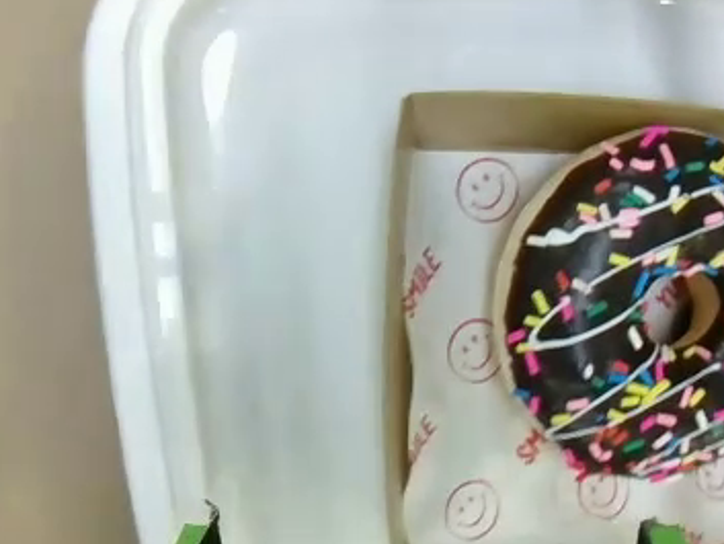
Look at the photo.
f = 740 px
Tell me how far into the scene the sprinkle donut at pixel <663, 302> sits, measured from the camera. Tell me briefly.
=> 185 millimetres from the camera.
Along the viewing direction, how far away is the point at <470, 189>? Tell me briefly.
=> 197 millimetres.
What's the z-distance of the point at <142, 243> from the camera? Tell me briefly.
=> Depth: 171 millimetres.
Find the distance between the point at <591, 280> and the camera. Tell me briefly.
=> I'd estimate 169 millimetres.
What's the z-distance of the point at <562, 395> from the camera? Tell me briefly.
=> The point at <562, 395> sits about 173 millimetres away.
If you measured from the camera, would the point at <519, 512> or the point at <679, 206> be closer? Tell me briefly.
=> Closer: the point at <679, 206>
